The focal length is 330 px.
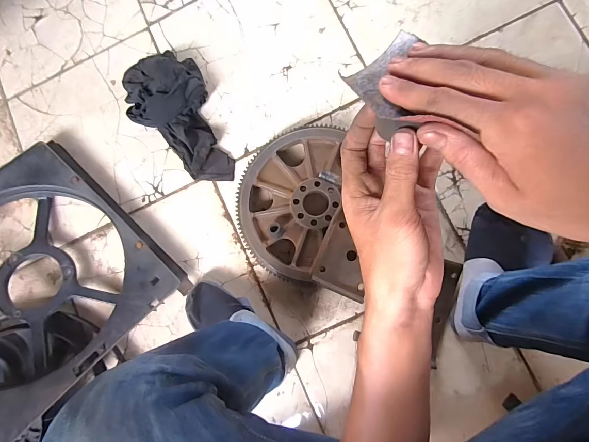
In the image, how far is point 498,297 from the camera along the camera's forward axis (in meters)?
0.471

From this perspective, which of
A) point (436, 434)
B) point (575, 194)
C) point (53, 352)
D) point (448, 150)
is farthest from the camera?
point (53, 352)

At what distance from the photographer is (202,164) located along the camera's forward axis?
2.338 feet

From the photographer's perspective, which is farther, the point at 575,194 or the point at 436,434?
the point at 436,434

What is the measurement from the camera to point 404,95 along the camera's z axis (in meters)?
0.194

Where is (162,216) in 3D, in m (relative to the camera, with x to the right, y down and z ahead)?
(-0.296, -0.010, 0.739)

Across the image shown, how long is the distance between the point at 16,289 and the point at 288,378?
647 millimetres

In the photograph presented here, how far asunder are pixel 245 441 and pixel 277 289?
0.410 m

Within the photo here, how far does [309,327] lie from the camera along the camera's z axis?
2.181 ft

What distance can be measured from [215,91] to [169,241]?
355 millimetres

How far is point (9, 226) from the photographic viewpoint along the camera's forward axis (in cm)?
77.9

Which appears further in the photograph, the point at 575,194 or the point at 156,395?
the point at 156,395

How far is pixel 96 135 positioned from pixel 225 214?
1.207 feet

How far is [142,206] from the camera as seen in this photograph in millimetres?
741

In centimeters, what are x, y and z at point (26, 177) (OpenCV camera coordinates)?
(-58.3, -9.5, 71.4)

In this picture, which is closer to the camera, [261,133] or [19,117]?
[261,133]

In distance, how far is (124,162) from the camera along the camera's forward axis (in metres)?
0.764

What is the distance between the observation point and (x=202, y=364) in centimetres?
32.1

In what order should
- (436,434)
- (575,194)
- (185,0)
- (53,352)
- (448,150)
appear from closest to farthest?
(575,194) → (448,150) → (436,434) → (53,352) → (185,0)

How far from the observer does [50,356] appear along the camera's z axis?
688 millimetres

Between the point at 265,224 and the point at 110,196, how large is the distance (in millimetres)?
366

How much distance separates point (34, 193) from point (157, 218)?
0.902 ft

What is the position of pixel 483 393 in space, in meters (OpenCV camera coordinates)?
(0.352, 0.320, 0.612)
